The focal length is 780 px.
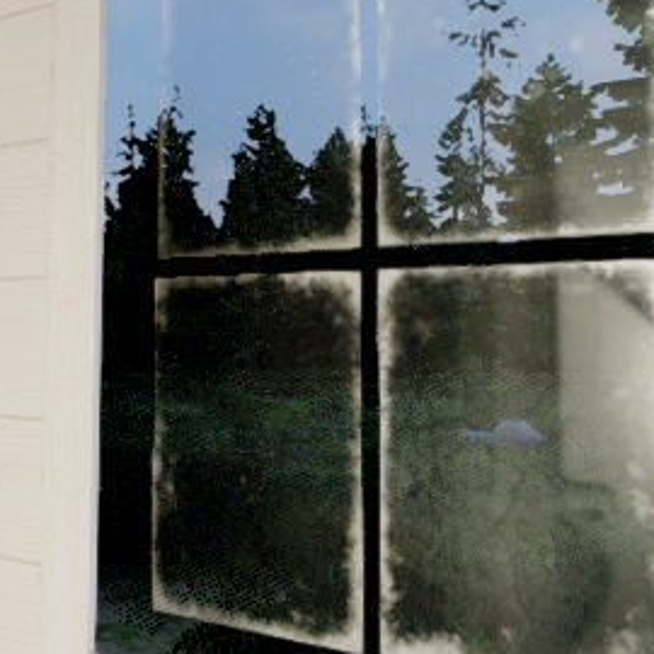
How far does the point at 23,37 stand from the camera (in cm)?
122

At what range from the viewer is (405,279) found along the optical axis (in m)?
56.2

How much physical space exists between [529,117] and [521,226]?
25.7 ft

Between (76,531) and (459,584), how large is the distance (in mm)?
7170

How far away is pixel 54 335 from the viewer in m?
1.16

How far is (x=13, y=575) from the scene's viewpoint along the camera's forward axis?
1.22 meters

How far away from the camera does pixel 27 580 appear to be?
47.3 inches

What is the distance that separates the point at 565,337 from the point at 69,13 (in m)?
51.3

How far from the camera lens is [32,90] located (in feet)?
3.96

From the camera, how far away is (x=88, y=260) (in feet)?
3.70

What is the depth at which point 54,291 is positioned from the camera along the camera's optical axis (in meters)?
1.16

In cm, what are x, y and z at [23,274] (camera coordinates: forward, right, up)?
(121, -49, 9)

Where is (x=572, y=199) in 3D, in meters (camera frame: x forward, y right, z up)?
(52.07, 16.26, 8.72)

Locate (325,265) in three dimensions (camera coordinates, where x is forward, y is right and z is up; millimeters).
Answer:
(59689, -263, 5020)

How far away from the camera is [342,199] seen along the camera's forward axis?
190 feet
